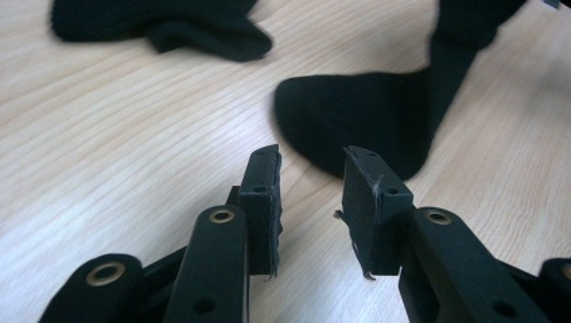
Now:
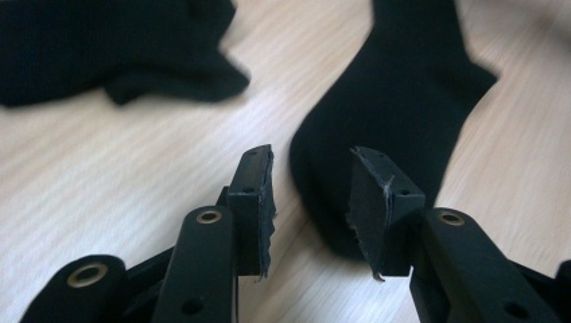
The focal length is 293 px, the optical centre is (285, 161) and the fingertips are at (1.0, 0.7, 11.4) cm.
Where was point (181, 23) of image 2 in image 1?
out of view
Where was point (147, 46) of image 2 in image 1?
[190, 2]
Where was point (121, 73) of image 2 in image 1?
[163, 21]
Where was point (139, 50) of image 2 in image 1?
[183, 4]
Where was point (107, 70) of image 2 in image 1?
[154, 18]
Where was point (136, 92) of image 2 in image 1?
[175, 44]
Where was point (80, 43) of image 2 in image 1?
out of view
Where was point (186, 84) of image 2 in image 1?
[218, 40]
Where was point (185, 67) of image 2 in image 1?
[219, 25]
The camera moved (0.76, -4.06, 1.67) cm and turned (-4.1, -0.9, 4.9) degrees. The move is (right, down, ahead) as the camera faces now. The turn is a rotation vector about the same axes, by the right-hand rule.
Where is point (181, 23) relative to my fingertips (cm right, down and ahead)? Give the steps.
Same point in image 1: out of view, so can't triangulate
Depth ≈ 15.7 cm
Right of the camera = (x - centre x) * depth / focal length = (181 - 285) * 15.7 / 293 = -5.6 cm
Down from the camera = (y - centre y) * depth / focal length = (23 - 161) * 15.7 / 293 = -7.4 cm
From the fingertips = (right, down, depth) - fingertips = (-5.6, -7.4, 15.7) - (1.0, 0.7, 11.4) = (-6.6, -8.1, 4.3) cm
Is that point where the fingertips would close? no
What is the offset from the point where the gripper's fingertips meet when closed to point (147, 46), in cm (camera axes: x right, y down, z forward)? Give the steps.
Same point in image 1: (190, 2)
Lens distortion: small
Without the rotation = (190, 2) rotated by (4.1, 0.9, -4.9) degrees = (177, -16)
Disparity in y = -16 - 46 = -62 px
Pixels from centre = -16 - 161 = -177 px
Depth = (focal length * move down - pixels from centre * move ahead) / disparity = (293 * (-4.06) - (-177) * 1.67) / (-62) = (-1189.58 - (-295.59)) / (-62) = -893.99 / (-62) = 14.4 cm
Right of the camera = (x - centre x) * depth / focal length = (147 - 285) * 14.4 / 293 = -6.8 cm
Down from the camera = (y - centre y) * depth / focal length = (46 - 161) * 14.4 / 293 = -5.7 cm
From the fingertips = (right, down, depth) - fingertips = (-6.8, -5.7, 14.4) - (1.0, 0.7, 11.4) = (-7.8, -6.4, 3.0) cm
Is that point where the fingertips would close? no
